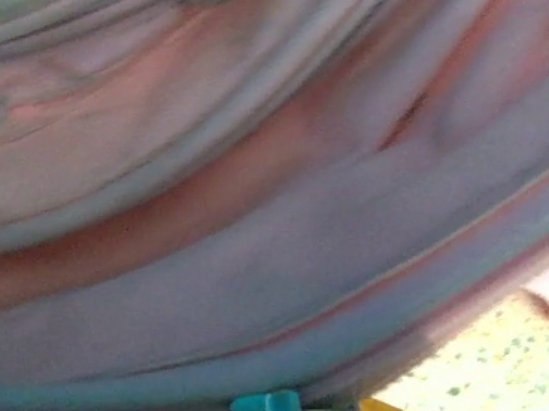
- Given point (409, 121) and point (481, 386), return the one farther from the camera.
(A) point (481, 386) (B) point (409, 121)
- (A) point (481, 386)
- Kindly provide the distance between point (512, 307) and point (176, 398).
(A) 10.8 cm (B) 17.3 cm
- (B) 17.3 cm
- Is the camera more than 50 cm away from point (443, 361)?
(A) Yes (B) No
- (B) No
